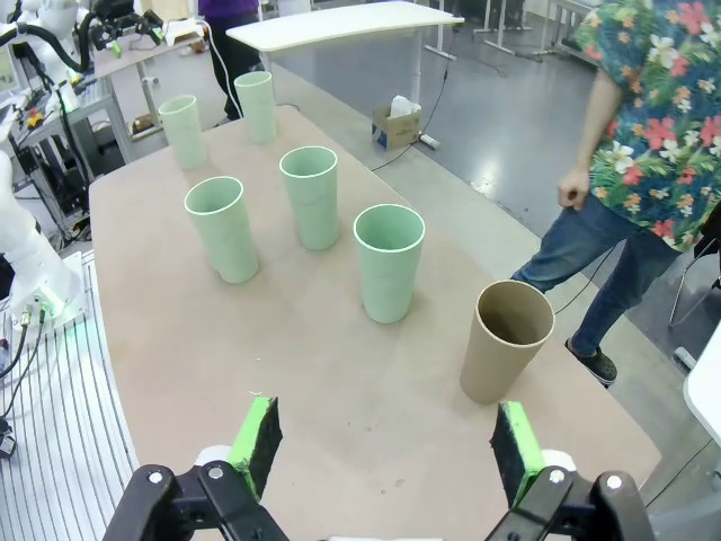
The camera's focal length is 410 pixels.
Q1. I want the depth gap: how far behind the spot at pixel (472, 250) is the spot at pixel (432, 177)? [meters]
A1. About 0.39 m.

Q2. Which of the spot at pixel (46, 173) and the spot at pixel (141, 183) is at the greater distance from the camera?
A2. It's the spot at pixel (46, 173).

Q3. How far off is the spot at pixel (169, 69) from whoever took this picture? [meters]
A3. Maybe 3.84 m.

